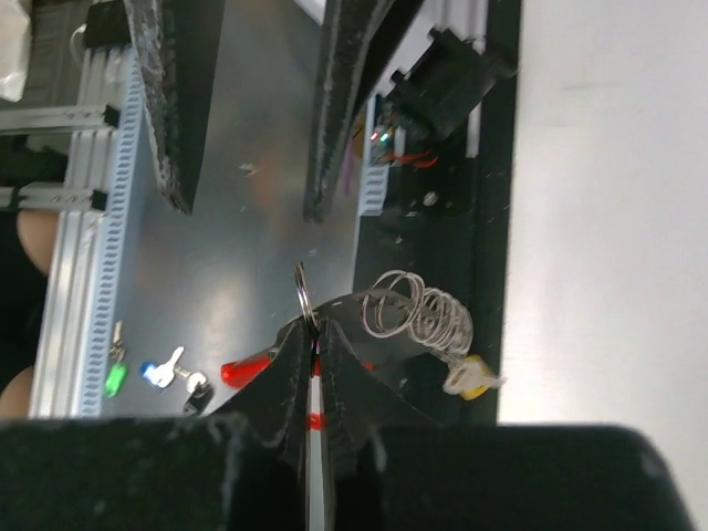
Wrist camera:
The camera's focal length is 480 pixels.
measured depth of pixel [545, 381]: 0.486 metres
pixel [531, 59] camera depth: 0.529 metres
pixel [189, 264] depth estimate: 0.608 metres
range to pixel [127, 226]: 0.641 metres
depth to pixel [623, 264]: 0.481 metres
